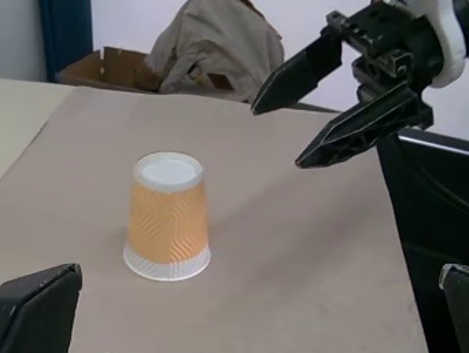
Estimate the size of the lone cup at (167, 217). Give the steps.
Real size ≈ 10.0 cm
Opposite edges: (167, 153), (167, 280)
Size in pixels = 280 − 153 = 127 px
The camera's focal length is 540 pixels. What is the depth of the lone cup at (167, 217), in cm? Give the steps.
Distance from the camera = focal length × real size / size in pixels = 540 × 10.0 / 127 = 42.5 cm
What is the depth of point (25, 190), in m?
0.53
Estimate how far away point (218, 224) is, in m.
0.50
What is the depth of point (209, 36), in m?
1.20
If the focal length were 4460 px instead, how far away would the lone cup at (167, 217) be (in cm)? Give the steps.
Distance from the camera = focal length × real size / size in pixels = 4460 × 10.0 / 127 = 351.2 cm
